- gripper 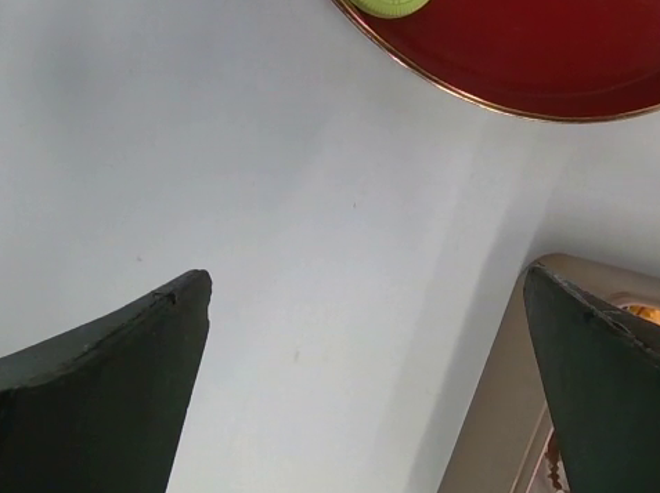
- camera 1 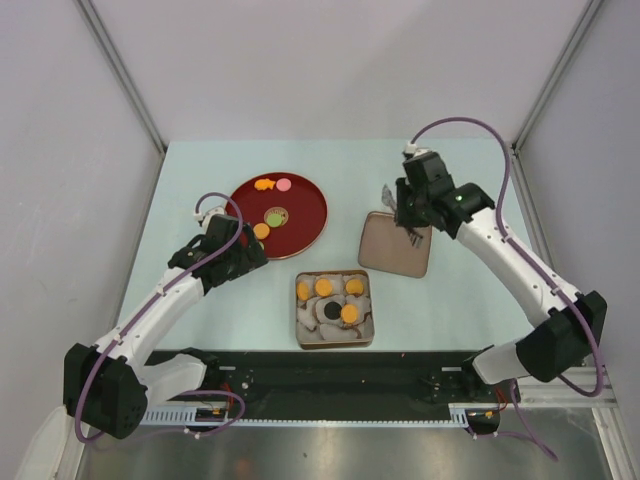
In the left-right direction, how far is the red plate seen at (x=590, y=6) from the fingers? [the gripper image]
10.2 cm right
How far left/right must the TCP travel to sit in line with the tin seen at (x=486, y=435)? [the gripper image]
5.9 cm right
